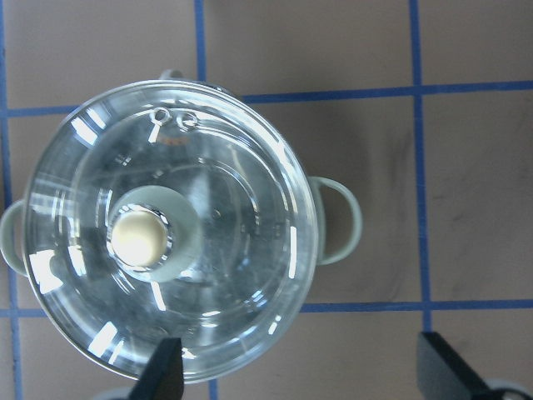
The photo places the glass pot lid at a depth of 27.3 centimeters.
